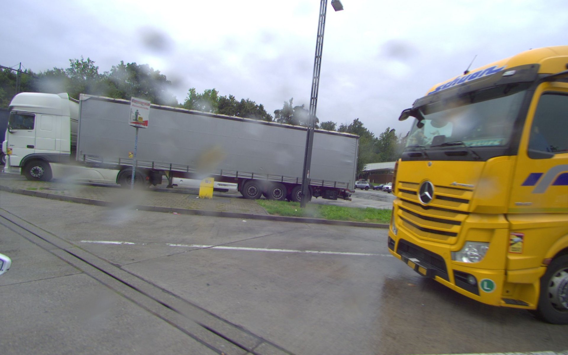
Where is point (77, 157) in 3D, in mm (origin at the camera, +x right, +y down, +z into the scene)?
(-9319, -1211, 13075)

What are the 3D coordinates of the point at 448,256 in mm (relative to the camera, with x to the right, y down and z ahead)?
(2302, 965, 4110)

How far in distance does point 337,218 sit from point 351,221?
0.54 metres

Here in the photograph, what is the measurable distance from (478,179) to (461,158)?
416 mm

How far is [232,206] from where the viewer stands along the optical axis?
34.5ft

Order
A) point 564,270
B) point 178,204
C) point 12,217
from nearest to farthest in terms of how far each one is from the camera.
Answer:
1. point 564,270
2. point 12,217
3. point 178,204

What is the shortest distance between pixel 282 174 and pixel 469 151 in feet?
37.6

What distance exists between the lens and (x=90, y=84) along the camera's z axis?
31055 millimetres

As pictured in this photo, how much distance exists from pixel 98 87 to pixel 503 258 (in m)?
37.6

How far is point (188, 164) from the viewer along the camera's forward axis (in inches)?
554

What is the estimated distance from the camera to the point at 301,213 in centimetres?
1022

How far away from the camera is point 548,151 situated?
3775mm

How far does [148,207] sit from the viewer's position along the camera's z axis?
8.96 meters

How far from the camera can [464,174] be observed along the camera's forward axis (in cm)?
398

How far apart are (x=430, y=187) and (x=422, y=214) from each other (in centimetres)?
45

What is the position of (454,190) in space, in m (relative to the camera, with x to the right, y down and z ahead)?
(2.40, 0.07, 4.13)

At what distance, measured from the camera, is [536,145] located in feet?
12.5

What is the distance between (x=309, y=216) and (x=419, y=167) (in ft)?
18.6

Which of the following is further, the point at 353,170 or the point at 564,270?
the point at 353,170

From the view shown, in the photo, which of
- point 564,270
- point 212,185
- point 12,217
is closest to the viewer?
point 564,270

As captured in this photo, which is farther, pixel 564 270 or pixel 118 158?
pixel 118 158

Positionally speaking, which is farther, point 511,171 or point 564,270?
point 564,270

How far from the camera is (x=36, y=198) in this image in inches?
363
